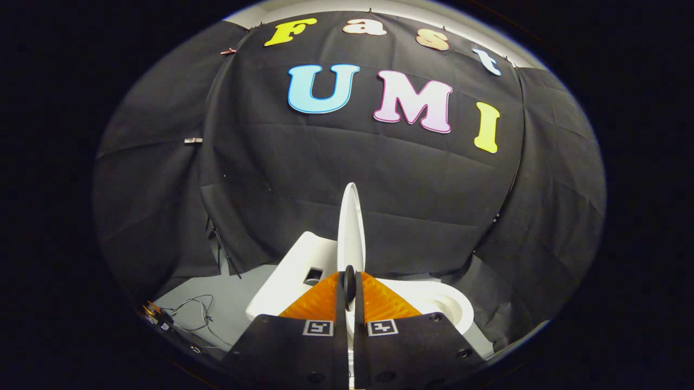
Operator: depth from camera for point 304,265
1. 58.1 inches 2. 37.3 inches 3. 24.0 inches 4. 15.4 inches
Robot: 4.
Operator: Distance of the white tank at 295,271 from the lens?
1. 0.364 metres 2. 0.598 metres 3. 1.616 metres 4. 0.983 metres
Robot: 1.
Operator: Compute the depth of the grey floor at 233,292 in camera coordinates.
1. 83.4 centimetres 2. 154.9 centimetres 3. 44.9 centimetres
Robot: 1.
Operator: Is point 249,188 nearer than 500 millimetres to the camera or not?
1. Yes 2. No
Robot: 2.
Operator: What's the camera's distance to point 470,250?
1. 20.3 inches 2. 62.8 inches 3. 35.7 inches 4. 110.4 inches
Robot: 3.
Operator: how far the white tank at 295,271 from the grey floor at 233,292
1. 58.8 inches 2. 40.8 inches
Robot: 2.
